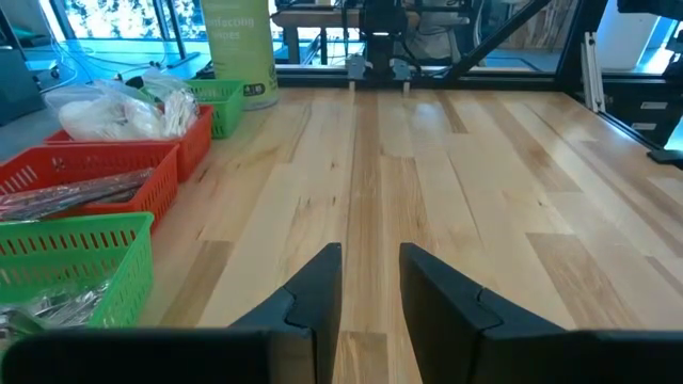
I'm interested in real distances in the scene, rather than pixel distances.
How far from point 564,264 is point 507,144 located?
0.770ft

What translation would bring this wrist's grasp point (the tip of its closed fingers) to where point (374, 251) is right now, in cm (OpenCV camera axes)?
(1.6, 3.0, 19.4)

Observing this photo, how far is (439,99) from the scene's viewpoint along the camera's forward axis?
2.094ft

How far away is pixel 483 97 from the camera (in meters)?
0.649

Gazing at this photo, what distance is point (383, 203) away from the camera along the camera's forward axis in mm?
363

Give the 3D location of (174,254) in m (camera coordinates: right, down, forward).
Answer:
(-0.148, 0.052, 0.300)

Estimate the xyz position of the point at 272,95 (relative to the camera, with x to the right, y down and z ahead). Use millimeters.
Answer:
(-123, -173, 599)

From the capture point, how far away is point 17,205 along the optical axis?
0.979 feet

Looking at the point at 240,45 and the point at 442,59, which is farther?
the point at 442,59

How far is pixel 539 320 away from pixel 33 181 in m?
0.445

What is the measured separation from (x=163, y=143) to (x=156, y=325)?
187 mm

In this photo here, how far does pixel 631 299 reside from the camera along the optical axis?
10.10 inches

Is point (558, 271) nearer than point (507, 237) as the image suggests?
Yes

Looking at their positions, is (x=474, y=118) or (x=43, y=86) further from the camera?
(x=43, y=86)

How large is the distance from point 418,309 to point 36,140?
3.394 meters

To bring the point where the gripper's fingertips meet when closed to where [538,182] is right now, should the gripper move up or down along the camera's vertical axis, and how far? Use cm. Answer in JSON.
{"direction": "up", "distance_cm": 3.3}

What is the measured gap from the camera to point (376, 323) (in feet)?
0.792

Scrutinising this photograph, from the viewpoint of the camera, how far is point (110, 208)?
0.262 meters

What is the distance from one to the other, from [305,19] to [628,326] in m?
1.942

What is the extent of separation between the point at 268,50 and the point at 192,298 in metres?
0.436

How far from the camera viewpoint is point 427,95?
0.657 m

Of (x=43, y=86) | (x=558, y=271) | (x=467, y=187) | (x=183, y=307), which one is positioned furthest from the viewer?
(x=43, y=86)

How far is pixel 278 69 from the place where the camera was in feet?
2.411

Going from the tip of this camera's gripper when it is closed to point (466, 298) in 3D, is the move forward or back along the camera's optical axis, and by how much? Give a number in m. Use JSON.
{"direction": "back", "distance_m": 0.041}

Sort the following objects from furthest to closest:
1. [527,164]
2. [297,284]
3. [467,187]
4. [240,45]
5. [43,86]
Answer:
[43,86]
[240,45]
[527,164]
[467,187]
[297,284]

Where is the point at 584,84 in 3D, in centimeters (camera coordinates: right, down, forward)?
(43.0, -19.8, 61.2)

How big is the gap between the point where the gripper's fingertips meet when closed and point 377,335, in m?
0.146
